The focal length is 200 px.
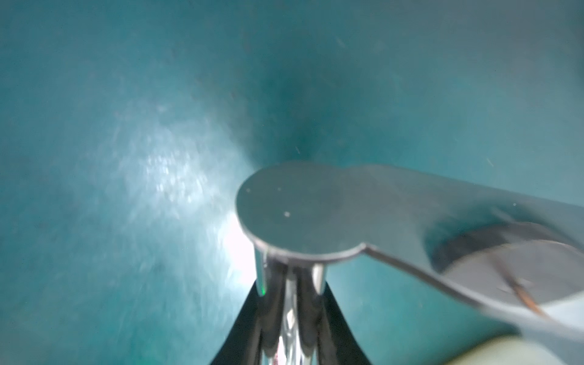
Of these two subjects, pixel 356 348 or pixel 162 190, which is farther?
pixel 162 190

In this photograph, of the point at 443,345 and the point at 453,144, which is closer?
the point at 453,144

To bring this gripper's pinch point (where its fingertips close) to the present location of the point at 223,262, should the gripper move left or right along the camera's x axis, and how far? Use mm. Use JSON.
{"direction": "left", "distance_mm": 44}

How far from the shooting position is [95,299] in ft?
0.443

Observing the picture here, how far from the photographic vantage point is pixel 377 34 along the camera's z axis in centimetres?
9.8

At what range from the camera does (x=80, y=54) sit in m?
0.087

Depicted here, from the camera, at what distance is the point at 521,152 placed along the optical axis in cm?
13.2

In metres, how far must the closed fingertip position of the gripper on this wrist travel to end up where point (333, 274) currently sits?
0.068

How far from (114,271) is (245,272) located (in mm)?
82

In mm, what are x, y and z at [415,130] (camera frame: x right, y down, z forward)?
(73, -25, 118)

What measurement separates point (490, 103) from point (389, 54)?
2.74 inches

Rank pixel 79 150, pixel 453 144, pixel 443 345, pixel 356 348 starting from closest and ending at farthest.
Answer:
pixel 356 348 < pixel 79 150 < pixel 453 144 < pixel 443 345

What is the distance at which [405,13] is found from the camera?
0.316 ft

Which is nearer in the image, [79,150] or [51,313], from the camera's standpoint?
[79,150]

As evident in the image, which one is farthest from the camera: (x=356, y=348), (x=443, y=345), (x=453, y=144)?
(x=443, y=345)

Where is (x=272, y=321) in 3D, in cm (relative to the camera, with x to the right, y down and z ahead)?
(-0.5, 4.5, 6.8)

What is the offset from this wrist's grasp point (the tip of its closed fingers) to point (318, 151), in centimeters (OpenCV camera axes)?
(1.6, -6.4, 2.0)

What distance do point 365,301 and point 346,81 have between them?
15.7 cm

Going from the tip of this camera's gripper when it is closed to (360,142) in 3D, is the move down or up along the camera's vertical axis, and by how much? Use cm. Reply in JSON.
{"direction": "up", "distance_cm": 6.9}

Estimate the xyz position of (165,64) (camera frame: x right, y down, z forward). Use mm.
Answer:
(-56, -48, 92)

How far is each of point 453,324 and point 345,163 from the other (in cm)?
19.9

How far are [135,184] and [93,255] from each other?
55mm

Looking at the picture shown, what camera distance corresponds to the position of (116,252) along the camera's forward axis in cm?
12.4

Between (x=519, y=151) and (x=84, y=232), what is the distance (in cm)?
27.0

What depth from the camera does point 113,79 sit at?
9.2 centimetres

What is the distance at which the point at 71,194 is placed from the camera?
0.356 ft

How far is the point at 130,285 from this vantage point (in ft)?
0.439
